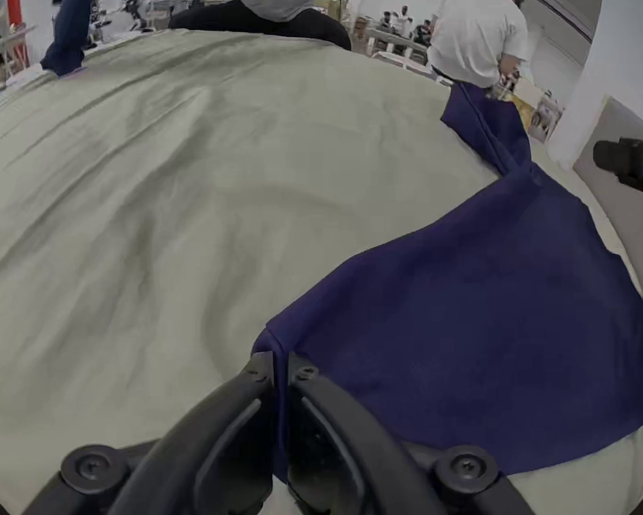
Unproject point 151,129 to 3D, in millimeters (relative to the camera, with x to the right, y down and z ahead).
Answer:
(-154, -119, 192)

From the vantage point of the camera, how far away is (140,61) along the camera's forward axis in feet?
1.101

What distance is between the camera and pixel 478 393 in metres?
0.126

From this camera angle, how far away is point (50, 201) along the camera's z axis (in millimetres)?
120

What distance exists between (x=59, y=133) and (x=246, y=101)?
8.76 inches

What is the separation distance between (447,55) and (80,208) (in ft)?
4.766

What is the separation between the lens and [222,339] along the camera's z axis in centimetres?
10.9

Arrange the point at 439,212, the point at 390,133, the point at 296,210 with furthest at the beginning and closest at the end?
the point at 390,133 > the point at 439,212 > the point at 296,210

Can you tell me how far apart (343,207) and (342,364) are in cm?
10.3

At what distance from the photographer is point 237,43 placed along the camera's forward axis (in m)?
0.488

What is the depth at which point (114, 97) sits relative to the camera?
22.8cm

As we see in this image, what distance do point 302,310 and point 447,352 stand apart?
8.9 centimetres

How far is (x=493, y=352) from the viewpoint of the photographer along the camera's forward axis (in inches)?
5.55

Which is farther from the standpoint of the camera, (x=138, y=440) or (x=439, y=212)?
(x=439, y=212)

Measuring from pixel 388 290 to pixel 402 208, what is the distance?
0.077 metres

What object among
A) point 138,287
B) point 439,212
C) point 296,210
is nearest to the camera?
point 138,287

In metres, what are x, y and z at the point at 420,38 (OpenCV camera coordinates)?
(3.154, -6.158, 5.629)

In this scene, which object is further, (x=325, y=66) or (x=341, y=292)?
(x=325, y=66)

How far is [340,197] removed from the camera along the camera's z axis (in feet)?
0.608

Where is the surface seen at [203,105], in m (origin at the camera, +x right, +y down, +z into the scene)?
(-0.122, -0.166, 0.236)

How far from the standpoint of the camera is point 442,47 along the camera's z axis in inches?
36.53

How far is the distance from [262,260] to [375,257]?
0.061 meters

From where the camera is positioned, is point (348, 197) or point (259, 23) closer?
point (348, 197)
